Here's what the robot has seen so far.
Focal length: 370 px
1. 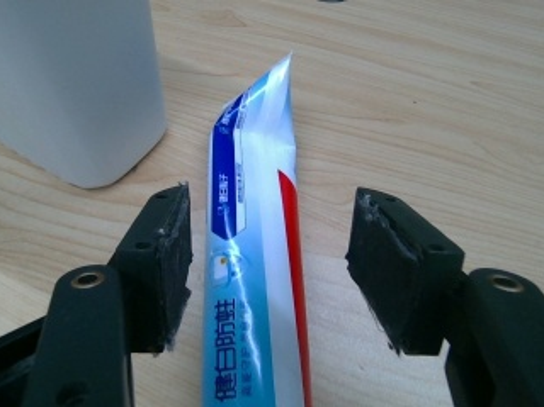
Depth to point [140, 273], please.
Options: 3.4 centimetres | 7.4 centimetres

7.4 centimetres

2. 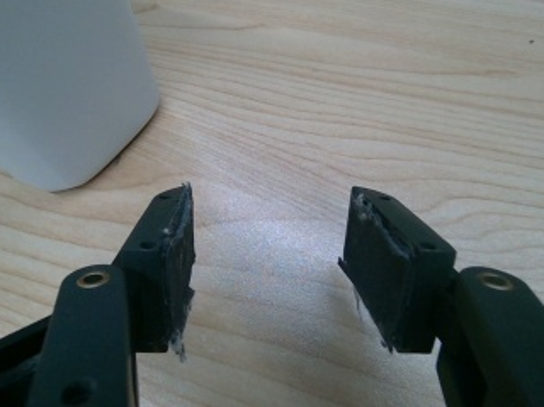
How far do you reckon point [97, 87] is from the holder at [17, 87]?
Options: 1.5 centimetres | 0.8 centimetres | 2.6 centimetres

2.6 centimetres

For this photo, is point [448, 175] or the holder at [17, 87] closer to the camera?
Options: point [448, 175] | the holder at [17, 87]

the holder at [17, 87]

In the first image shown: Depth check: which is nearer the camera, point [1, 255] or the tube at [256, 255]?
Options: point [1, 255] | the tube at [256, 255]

the tube at [256, 255]

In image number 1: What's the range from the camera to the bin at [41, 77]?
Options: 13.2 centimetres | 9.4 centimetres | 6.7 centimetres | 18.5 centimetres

13.2 centimetres

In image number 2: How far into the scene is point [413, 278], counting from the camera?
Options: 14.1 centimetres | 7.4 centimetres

7.4 centimetres

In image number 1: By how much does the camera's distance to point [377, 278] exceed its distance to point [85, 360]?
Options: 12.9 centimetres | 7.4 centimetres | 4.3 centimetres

4.3 centimetres

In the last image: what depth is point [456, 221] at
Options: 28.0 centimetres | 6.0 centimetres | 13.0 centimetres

13.0 centimetres

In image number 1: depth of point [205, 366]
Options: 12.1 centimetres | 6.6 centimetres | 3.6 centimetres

12.1 centimetres

